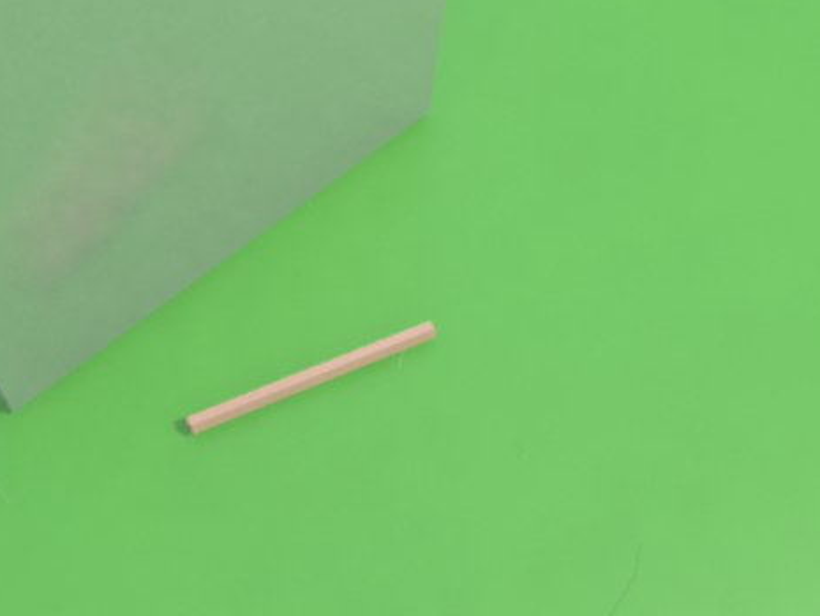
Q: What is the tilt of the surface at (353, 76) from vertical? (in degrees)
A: Approximately 0 deg
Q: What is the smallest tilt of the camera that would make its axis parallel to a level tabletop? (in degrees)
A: Approximately 58 deg
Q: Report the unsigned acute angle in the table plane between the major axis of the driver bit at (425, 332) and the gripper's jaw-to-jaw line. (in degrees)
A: Approximately 25 deg
